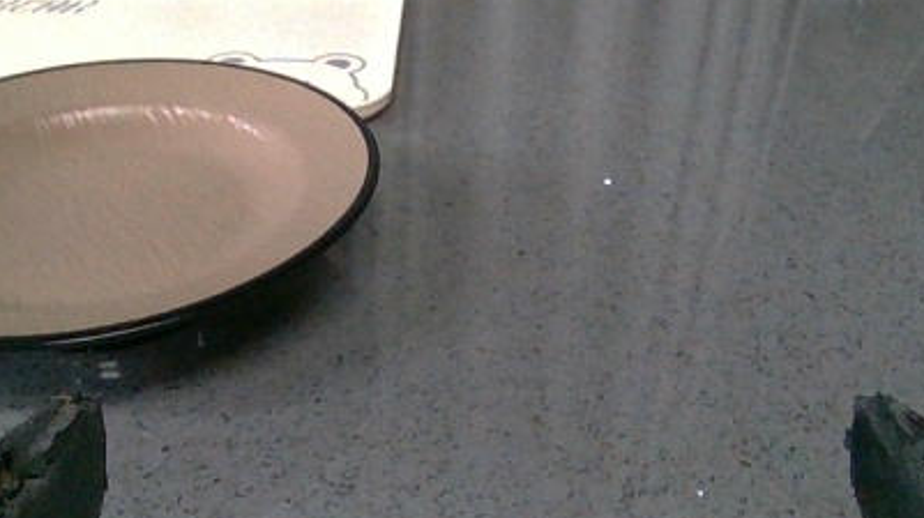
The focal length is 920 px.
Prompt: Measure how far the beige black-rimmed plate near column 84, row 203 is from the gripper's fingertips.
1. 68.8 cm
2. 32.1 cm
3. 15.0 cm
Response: 2. 32.1 cm

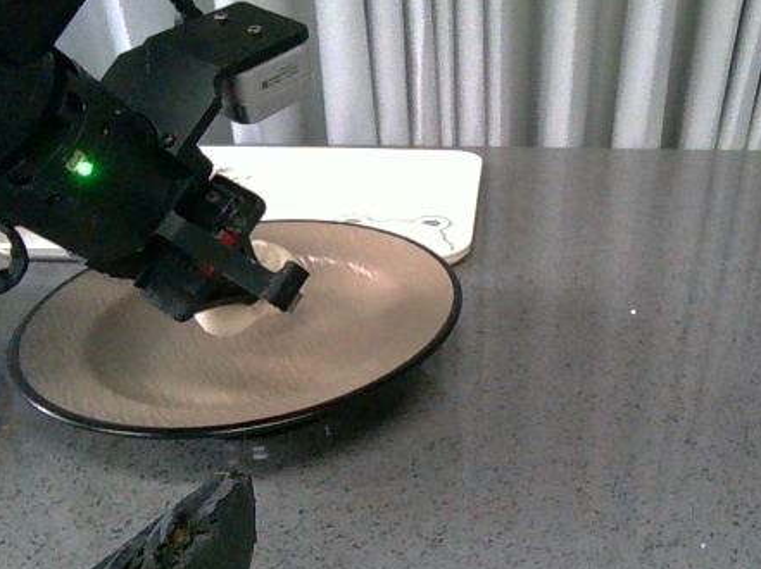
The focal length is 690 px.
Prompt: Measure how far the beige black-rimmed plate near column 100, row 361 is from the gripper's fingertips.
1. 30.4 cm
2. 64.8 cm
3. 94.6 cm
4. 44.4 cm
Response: 1. 30.4 cm

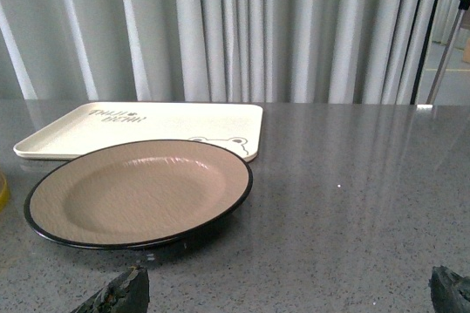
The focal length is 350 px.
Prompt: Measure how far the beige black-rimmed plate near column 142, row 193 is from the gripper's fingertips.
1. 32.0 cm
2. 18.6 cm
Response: 1. 32.0 cm

